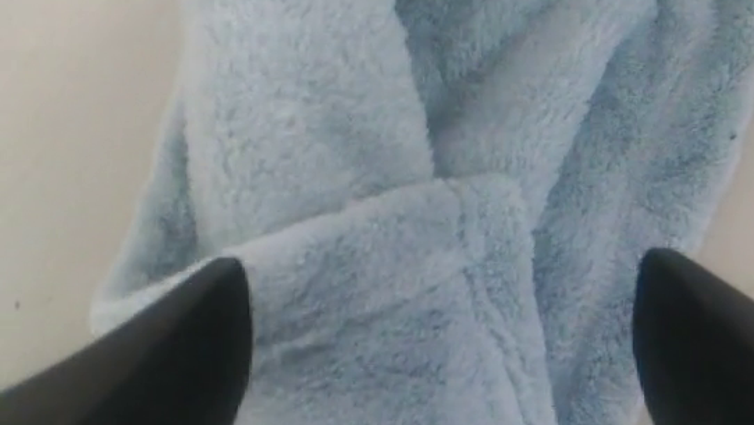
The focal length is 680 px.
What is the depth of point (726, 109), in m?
0.19
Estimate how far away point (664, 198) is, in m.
0.19
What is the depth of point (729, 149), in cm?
18.9
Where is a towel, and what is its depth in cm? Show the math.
Location: (468, 81)
Edges: (148, 182), (725, 182)
Span in the image = 725 − 148 = 577 px
Physical span ≈ 16.3 cm
Distance from the camera = focal length × physical span / span in the image = 680 × 16.3 / 577 = 19.2 cm
